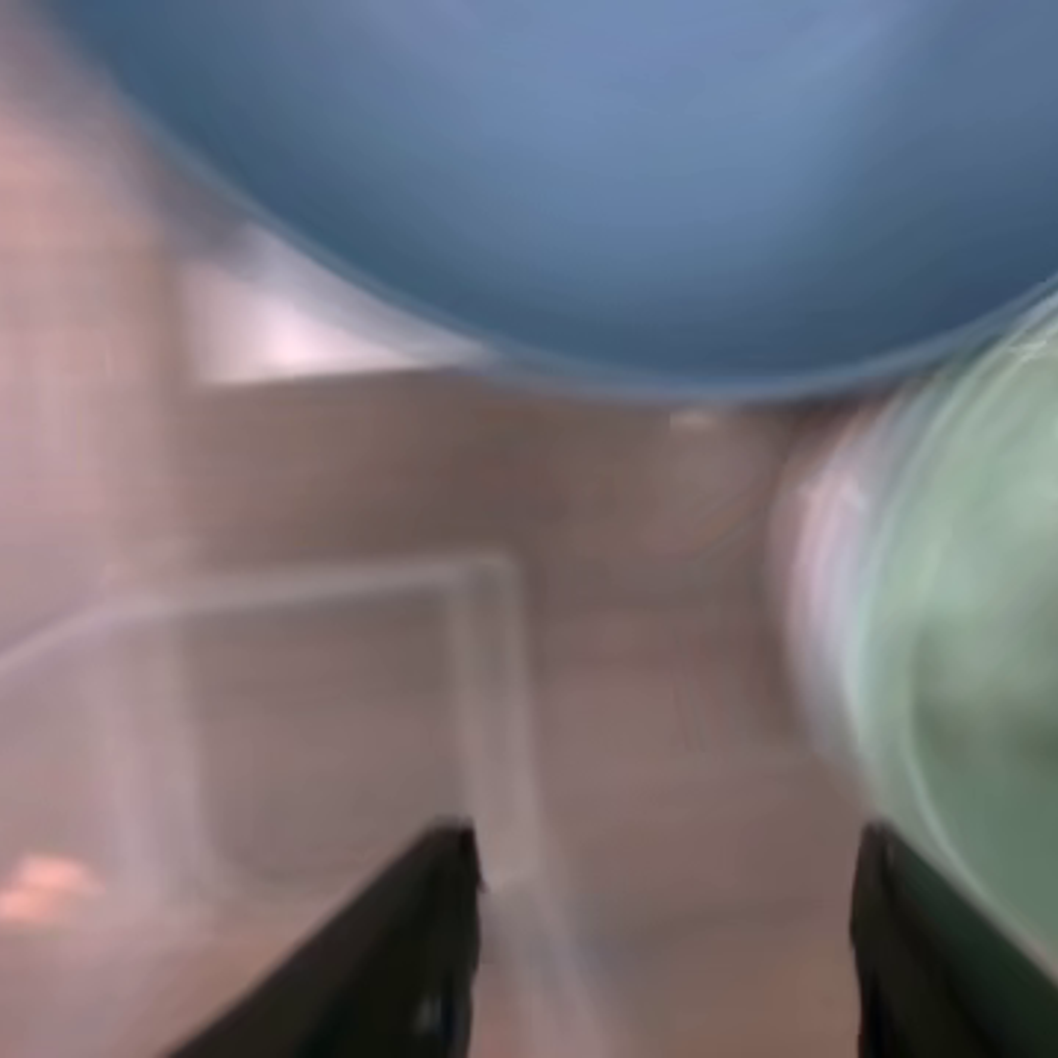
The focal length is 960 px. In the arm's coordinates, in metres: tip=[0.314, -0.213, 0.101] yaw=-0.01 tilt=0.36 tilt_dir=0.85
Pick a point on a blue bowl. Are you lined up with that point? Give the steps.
Blue bowl: at (706, 195)
Spot straight below the gripper: (540, 595)
Offset right in the picture ≈ 0.029 m
Offset up in the picture ≈ 0.079 m
Picture right, in the arm's axes = (cos(yaw), sin(yaw)) = (cos(-0.01), sin(-0.01)) = (1.000, -0.010)
Picture up, in the arm's axes = (-sin(yaw), cos(yaw)) = (0.010, 1.000)
Move = offset right × picture right + offset up × picture up = 0.029 × (1.000, -0.010) + 0.079 × (0.010, 1.000) = (0.030, 0.079) m
Goal = tip + move = (0.314, -0.213) + (0.030, 0.079) = (0.344, -0.134) m
Length of the move = √(0.030² + 0.079²) = 0.085 m
Lined up (within 0.02 m)? 0.085 ≥ 0.02, so no
